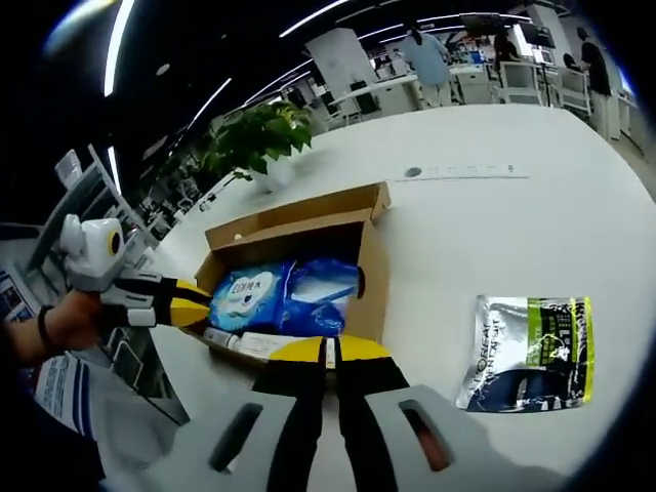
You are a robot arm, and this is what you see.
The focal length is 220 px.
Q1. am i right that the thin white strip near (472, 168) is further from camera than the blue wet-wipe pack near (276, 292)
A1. Yes

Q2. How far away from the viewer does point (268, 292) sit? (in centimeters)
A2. 27.6 centimeters

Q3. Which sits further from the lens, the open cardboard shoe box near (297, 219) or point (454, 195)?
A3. The open cardboard shoe box near (297, 219)

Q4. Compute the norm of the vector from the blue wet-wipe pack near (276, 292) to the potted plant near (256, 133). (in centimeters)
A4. 48.0 centimeters

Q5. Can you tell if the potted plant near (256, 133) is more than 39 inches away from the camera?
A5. No

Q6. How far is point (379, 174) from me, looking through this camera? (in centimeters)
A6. 46.3 centimeters

